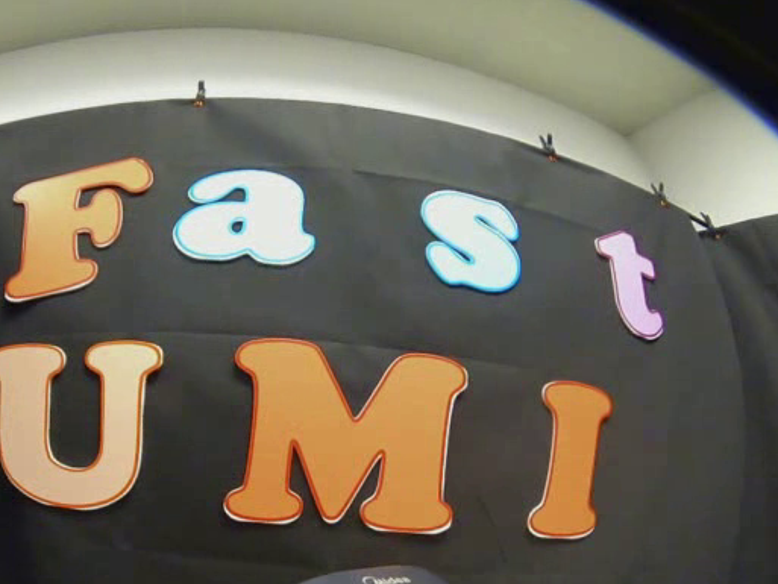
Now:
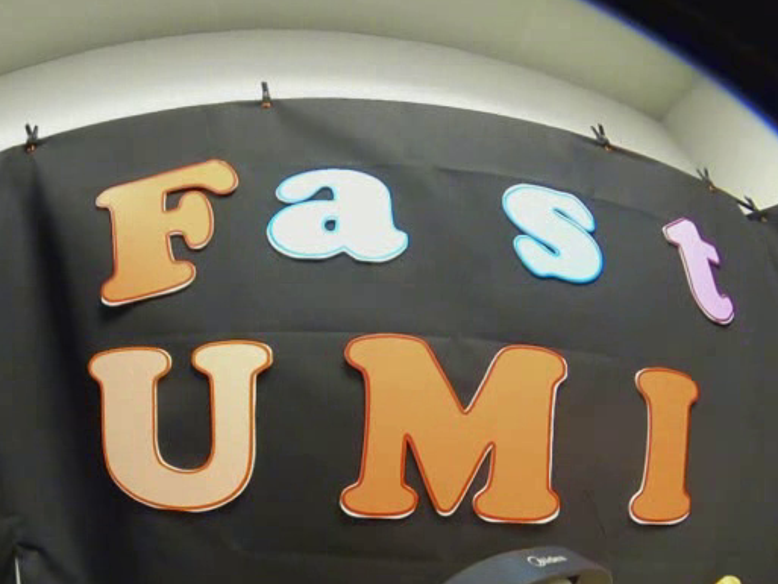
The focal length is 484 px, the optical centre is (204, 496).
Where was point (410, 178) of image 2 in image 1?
[327, 181]
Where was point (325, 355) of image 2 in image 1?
[218, 358]
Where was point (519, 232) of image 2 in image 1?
[433, 239]
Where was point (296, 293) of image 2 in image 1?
[195, 294]
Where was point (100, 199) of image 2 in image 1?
[18, 194]
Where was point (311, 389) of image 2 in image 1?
[202, 391]
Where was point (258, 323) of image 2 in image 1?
[155, 324]
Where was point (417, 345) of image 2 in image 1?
[310, 350]
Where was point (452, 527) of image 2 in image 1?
[338, 534]
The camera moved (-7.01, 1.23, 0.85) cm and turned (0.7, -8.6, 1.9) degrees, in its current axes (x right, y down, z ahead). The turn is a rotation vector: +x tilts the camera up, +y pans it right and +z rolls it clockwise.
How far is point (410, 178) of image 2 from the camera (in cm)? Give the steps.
In image 1: (327, 181)
Lens distortion: too large to triangulate
Estimated depth ≈ 61.6 cm
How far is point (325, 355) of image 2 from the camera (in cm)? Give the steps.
In image 1: (218, 358)
Lens distortion: too large to triangulate
Estimated depth ≈ 72.0 cm
